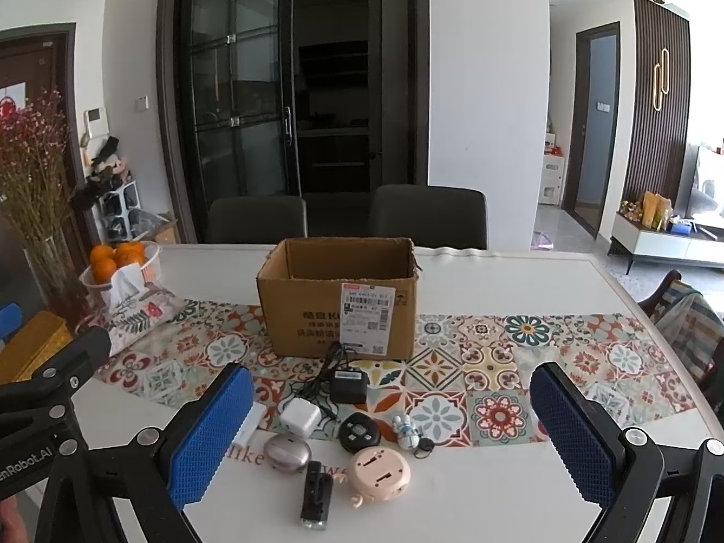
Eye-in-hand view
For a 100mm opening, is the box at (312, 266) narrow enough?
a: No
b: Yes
a
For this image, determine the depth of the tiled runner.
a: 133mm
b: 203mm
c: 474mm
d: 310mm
c
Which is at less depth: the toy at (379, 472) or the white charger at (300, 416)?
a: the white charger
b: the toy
b
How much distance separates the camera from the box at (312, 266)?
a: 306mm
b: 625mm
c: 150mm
b
